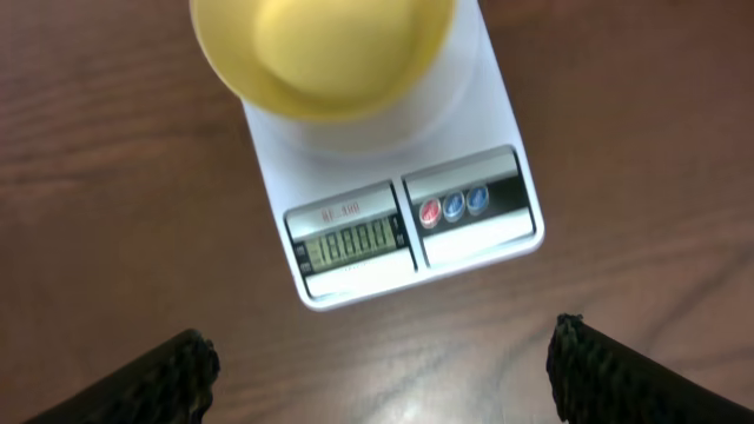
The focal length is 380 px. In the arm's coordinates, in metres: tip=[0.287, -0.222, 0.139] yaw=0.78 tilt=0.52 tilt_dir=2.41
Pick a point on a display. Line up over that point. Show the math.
Display: at (357, 242)
Where the gripper would land: (385, 284)
Error right in the picture: about -0.016 m
Error up in the picture: about 0.025 m
Picture right, in the arm's axes = (cos(yaw), sin(yaw)) = (cos(0.78), sin(0.78)) = (0.711, 0.703)
Picture up, in the arm's axes = (-sin(yaw), cos(yaw)) = (-0.703, 0.711)
Move = error right * picture right + error up * picture up = -0.016 * (0.711, 0.703) + 0.025 * (-0.703, 0.711) = (-0.029, 0.007) m
New position = tip + move = (0.287, -0.222) + (-0.029, 0.007) = (0.258, -0.215) m
Length of the move = sqrt((-0.029)^2 + 0.007^2) = 0.030 m
Lined up before the move (within 0.02 m)? 0.030 >= 0.02, so no
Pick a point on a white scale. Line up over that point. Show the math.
White scale: at (402, 216)
Where the gripper would land: (385, 284)
Error right in the picture: about 0.010 m
Error up in the picture: about 0.041 m
Picture right, in the arm's axes = (cos(yaw), sin(yaw)) = (cos(0.78), sin(0.78)) = (0.711, 0.703)
Picture up, in the arm's axes = (-sin(yaw), cos(yaw)) = (-0.703, 0.711)
Move = error right * picture right + error up * picture up = 0.010 * (0.711, 0.703) + 0.041 * (-0.703, 0.711) = (-0.022, 0.036) m
New position = tip + move = (0.287, -0.222) + (-0.022, 0.036) = (0.265, -0.186) m
Length of the move = sqrt((-0.022)^2 + 0.036^2) = 0.042 m
Lined up before the move (within 0.02 m)? 0.042 >= 0.02, so no
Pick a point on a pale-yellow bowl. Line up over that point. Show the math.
Pale-yellow bowl: at (224, 17)
Where the gripper would land: (385, 284)
Error right in the picture: about -0.079 m
Error up in the picture: about 0.134 m
Picture right, in the arm's axes = (cos(yaw), sin(yaw)) = (cos(0.78), sin(0.78)) = (0.711, 0.703)
Picture up, in the arm's axes = (-sin(yaw), cos(yaw)) = (-0.703, 0.711)
Move = error right * picture right + error up * picture up = -0.079 * (0.711, 0.703) + 0.134 * (-0.703, 0.711) = (-0.150, 0.040) m
New position = tip + move = (0.287, -0.222) + (-0.150, 0.040) = (0.137, -0.182) m
Length of the move = sqrt((-0.150)^2 + 0.040^2) = 0.155 m
Lined up before the move (within 0.02 m)? 0.155 >= 0.02, so no
